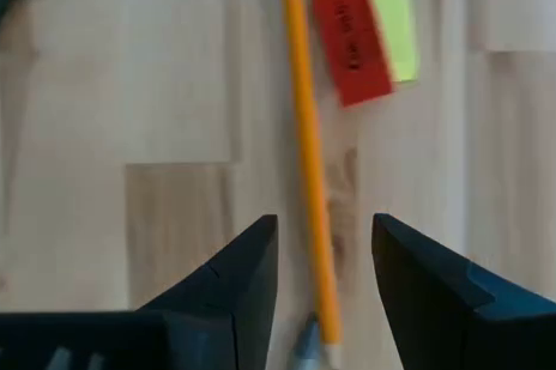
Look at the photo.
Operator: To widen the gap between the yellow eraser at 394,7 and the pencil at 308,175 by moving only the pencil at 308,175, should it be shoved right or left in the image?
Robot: left
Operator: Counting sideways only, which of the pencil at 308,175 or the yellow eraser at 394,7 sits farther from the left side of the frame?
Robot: the yellow eraser
